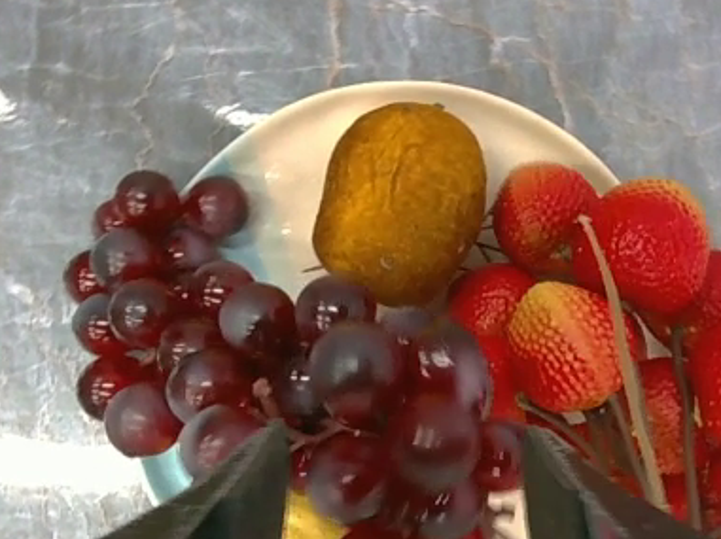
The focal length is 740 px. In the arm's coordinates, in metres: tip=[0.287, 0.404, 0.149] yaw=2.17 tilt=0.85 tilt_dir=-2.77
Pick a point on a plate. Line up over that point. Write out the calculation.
Plate: at (267, 129)
Spot straight below the gripper: (400, 447)
Gap right in the picture ≈ -0.019 m
Gap up in the picture ≈ 0.091 m
Picture right, in the arm's axes = (cos(yaw), sin(yaw)) = (cos(2.17), sin(2.17)) = (-0.564, 0.826)
Picture up, in the arm's axes = (-sin(yaw), cos(yaw)) = (-0.826, -0.564)
Move = gap right × picture right + gap up × picture up = -0.019 × (-0.564, 0.826) + 0.091 × (-0.826, -0.564) = (-0.064, -0.067) m
Target = tip + move = (0.287, 0.404) + (-0.064, -0.067) = (0.223, 0.337) m
Distance to move = √((-0.064)² + (-0.067)²) = 0.093 m
Lined up before the move (within 0.02 m)? 0.093 ≥ 0.02, so no
